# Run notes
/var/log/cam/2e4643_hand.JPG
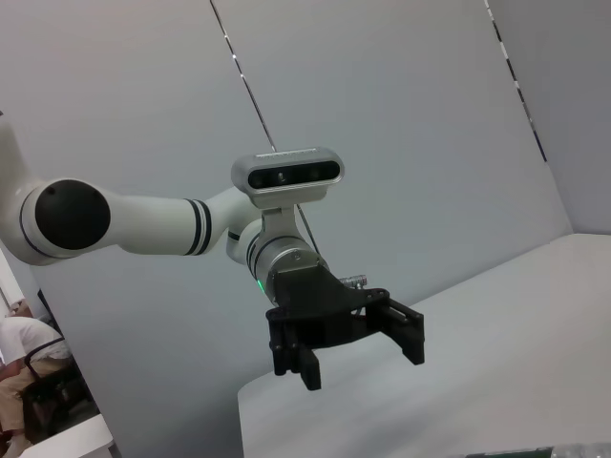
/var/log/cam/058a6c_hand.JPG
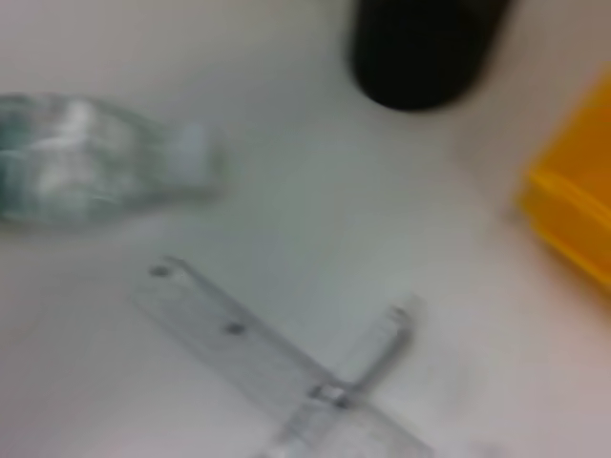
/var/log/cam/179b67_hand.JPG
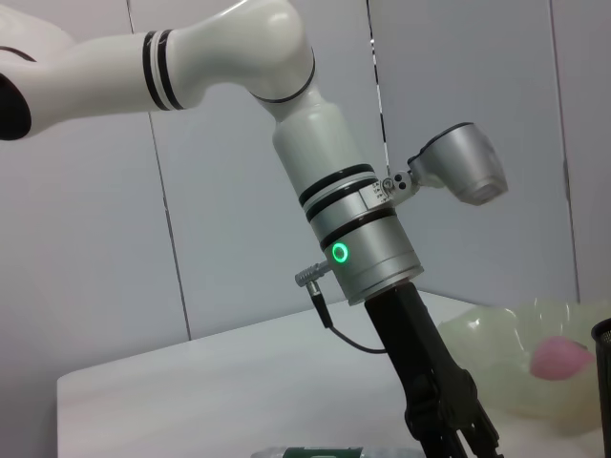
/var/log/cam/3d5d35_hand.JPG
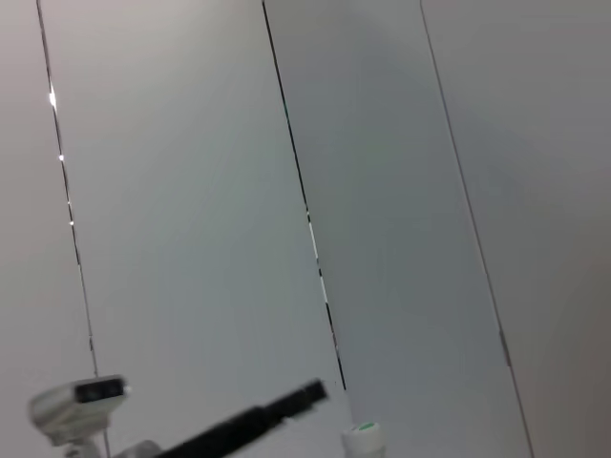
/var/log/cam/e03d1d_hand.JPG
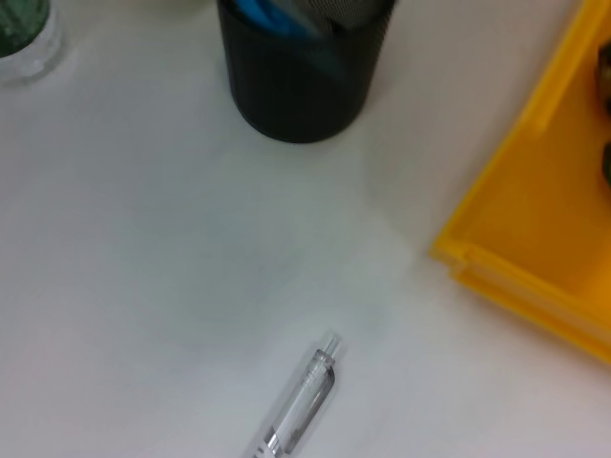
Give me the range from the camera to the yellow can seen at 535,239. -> 310 millimeters.
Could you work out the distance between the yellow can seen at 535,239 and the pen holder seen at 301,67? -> 157 millimeters.
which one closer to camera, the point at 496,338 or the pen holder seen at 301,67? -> The pen holder seen at 301,67.
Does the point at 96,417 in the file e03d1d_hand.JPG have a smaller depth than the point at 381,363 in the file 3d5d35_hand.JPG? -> Yes.
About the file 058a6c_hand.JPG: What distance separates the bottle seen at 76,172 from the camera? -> 306 millimeters.
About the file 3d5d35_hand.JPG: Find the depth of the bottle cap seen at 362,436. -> 443 millimeters.
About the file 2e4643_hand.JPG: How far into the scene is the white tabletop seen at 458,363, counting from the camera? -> 670 millimeters.
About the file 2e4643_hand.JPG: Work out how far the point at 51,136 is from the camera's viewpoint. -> 869 millimeters.
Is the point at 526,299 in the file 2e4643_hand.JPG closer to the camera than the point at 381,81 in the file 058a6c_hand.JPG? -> No.
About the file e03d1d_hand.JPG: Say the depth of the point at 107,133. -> 319 millimeters.
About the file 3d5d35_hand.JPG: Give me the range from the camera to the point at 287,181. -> 1063 millimeters.
